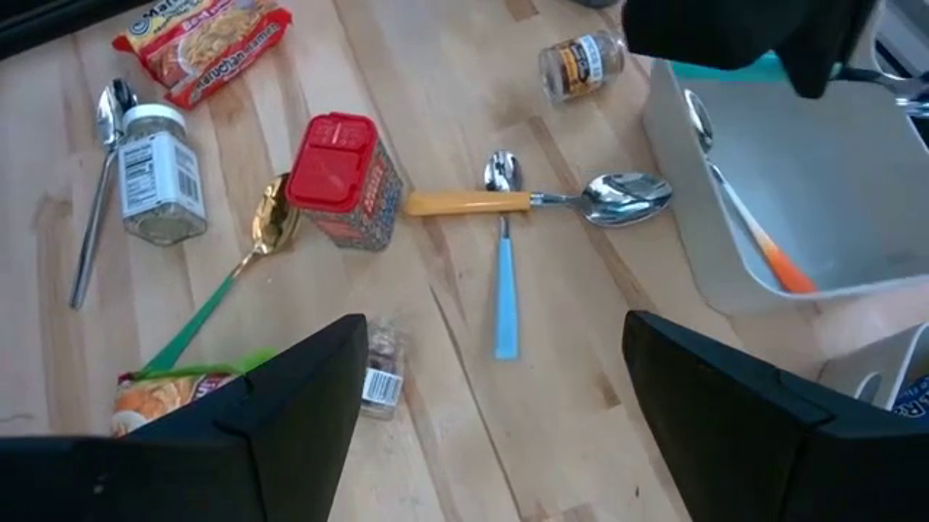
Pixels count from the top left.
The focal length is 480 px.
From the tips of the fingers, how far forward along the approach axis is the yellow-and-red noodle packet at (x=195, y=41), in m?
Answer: I'd say 0.352 metres.
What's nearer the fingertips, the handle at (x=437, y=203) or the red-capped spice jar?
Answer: Go with the red-capped spice jar.
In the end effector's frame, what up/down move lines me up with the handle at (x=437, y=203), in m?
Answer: Go 0.030 metres down.
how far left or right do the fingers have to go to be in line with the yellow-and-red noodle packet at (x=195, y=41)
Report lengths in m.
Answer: Just about 0.244 metres left.
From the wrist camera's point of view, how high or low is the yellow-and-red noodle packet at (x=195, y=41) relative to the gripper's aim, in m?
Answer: Just 0.090 metres up.
